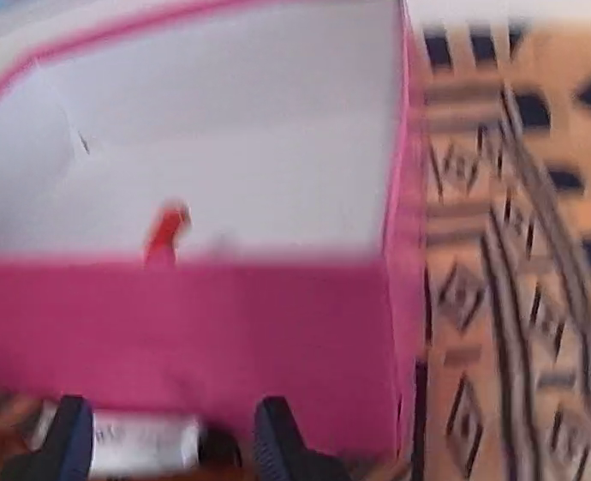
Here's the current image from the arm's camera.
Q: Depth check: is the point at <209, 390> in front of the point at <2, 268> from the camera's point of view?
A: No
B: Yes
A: A
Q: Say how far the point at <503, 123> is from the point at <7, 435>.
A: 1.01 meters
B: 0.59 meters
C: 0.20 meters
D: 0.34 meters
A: D
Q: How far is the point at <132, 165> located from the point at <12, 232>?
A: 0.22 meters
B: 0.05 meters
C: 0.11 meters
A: C
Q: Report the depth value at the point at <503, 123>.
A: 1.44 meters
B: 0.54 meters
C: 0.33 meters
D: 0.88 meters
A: C
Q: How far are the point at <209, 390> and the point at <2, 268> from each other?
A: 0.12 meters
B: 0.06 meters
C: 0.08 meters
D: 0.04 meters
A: C
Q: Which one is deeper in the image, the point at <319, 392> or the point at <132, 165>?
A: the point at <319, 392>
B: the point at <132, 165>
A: B
